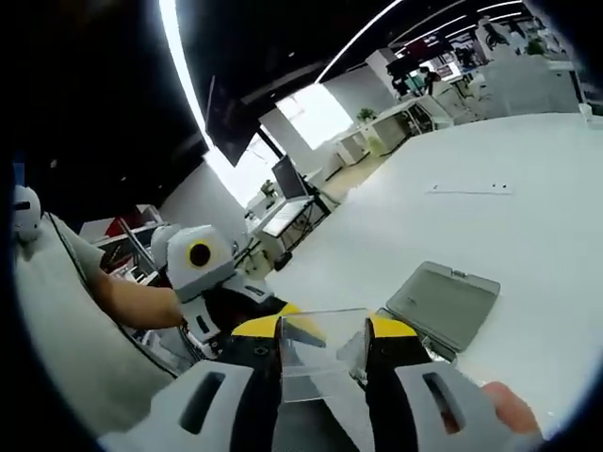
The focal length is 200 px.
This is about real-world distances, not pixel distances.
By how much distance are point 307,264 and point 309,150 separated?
4593 millimetres

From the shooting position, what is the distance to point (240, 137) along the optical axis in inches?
33.85

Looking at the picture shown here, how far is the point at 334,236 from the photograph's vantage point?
0.74 m

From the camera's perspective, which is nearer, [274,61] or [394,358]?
[394,358]

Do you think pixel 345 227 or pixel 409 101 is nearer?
pixel 345 227

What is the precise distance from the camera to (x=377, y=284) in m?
0.41

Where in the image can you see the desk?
[529, 189]

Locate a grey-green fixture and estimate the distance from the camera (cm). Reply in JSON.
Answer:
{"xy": [443, 304], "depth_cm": 25.2}

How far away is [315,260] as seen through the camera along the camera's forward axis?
0.69 meters

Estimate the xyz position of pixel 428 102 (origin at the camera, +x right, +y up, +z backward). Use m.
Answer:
(1.208, 1.384, -1.589)

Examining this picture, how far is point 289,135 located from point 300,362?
5.17 meters

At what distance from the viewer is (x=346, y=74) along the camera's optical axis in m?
4.58

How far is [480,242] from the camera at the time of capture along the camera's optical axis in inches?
11.53

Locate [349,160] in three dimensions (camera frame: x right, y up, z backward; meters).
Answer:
(0.808, 1.744, -4.822)

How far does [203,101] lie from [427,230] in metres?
3.38

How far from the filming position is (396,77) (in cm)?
297.0

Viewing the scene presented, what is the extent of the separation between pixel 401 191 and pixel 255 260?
349.8cm

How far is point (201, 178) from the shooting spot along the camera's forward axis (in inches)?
152.98

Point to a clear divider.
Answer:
[321,352]

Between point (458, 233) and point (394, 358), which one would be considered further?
point (458, 233)
